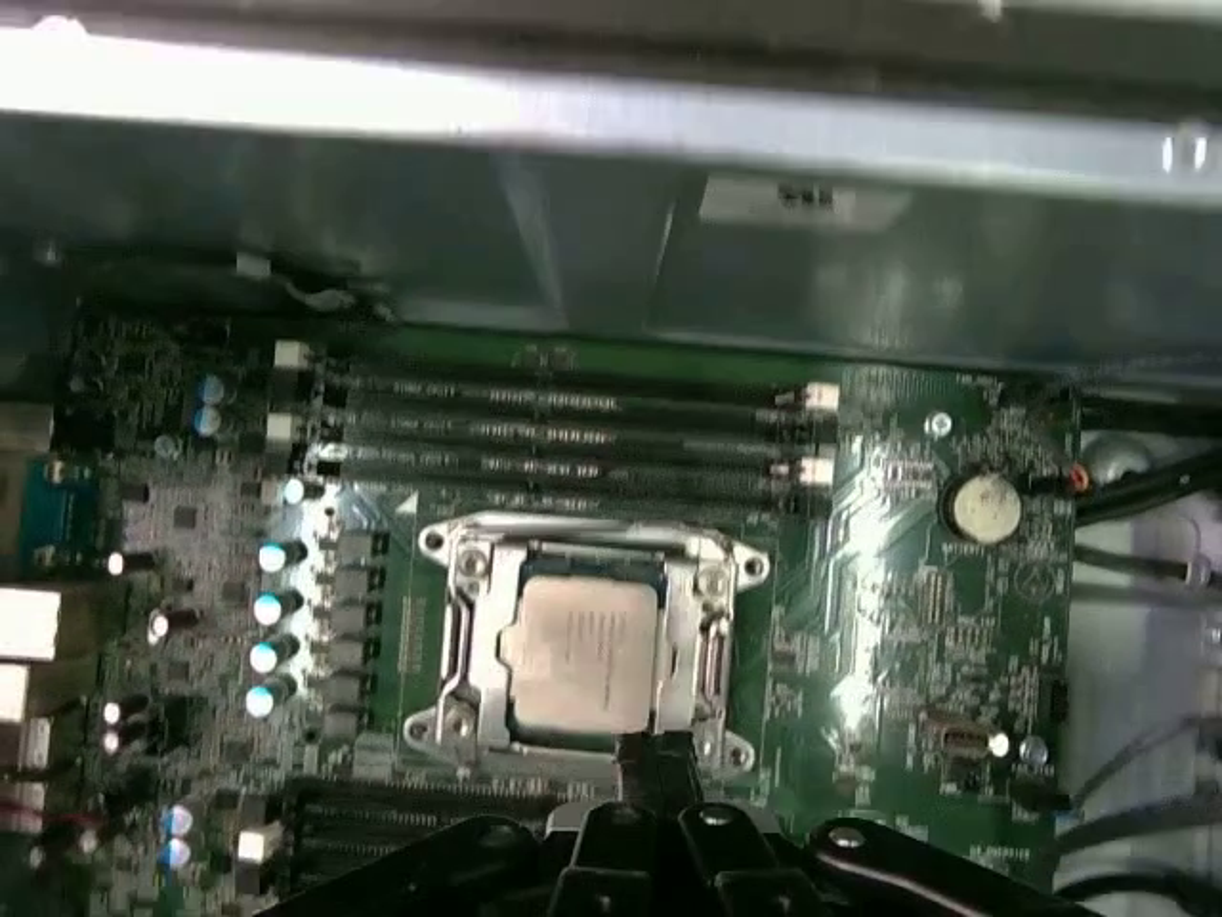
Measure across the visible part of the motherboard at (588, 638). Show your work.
Physical size ≈ 28.7 cm
Endpoints: (93, 612), (1062, 664)
Size in the image = √((1062 - 93)² + (664 - 612)²) = 970 px
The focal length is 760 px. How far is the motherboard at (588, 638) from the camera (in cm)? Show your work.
Depth = focal length · physical size / size in the image = 760 · 28.7 / 970 = 22.5 cm
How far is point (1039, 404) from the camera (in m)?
0.228
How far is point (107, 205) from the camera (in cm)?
14.7
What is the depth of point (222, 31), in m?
0.076
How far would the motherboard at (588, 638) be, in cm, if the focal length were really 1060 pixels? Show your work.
Depth = focal length · physical size / size in the image = 1060 · 28.7 / 970 = 31.4 cm
